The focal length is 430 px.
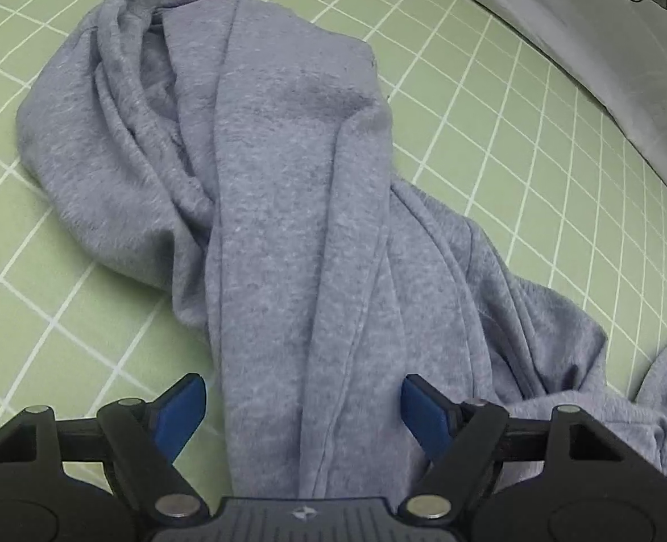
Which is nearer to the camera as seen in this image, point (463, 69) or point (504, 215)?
point (504, 215)

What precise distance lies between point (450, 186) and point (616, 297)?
0.17m

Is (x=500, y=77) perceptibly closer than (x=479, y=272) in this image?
No

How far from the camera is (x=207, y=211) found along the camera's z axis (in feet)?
0.50

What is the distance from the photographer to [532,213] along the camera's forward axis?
0.891 feet

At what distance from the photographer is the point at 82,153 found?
161 millimetres

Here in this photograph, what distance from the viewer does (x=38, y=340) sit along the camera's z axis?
15.6 centimetres

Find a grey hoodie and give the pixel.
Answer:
(281,186)

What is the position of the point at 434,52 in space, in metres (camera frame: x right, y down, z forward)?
(0.081, -0.170, 0.293)

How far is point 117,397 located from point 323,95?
16.1 centimetres

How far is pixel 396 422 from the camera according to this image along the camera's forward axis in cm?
14.0

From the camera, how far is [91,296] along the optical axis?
17.0cm

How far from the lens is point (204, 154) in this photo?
16.0cm

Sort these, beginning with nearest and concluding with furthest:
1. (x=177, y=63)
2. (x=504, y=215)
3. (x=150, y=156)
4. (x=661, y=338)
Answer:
(x=150, y=156)
(x=177, y=63)
(x=504, y=215)
(x=661, y=338)

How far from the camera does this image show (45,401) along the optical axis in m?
0.15

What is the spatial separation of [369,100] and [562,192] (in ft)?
0.64

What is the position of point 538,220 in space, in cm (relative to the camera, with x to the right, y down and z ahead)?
(14.4, -3.6, 27.2)

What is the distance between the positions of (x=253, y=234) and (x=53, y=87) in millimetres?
137
